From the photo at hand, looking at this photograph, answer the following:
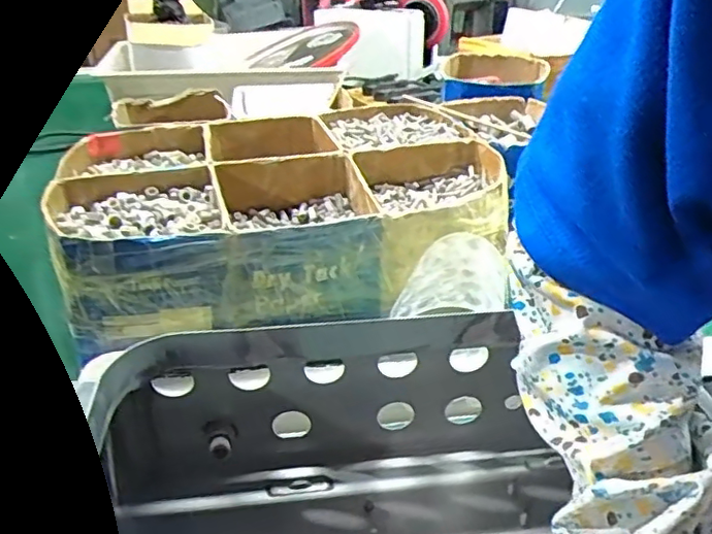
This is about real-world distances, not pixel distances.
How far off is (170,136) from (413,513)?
444 mm

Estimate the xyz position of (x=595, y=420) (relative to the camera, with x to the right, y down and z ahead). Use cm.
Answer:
(10.5, 6.7, 27.7)

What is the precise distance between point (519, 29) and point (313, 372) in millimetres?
887

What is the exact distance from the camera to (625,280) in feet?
0.852

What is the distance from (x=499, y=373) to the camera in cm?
41.9

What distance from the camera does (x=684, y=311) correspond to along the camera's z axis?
0.270 m

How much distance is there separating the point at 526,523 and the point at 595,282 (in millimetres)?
193

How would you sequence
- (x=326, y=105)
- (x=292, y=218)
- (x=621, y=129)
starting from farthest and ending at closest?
(x=326, y=105), (x=292, y=218), (x=621, y=129)

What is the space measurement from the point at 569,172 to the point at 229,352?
0.666ft

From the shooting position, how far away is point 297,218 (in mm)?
576

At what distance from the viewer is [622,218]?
9.76 inches

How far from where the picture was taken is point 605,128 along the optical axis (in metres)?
0.240

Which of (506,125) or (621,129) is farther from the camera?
(506,125)

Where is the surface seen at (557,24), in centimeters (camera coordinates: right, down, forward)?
(33.7, -40.6, 105.9)

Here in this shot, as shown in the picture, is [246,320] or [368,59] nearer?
[246,320]

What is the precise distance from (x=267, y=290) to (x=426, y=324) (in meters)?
0.164

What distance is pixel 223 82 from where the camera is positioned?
832 mm

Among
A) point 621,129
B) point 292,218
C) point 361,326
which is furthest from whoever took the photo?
point 292,218

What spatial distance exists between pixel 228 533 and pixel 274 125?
0.433 m

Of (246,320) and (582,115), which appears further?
(246,320)

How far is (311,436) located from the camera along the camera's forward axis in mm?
433

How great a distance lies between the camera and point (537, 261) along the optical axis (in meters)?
0.293

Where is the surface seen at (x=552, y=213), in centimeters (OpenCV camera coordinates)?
(8.7, -2.3, 28.0)
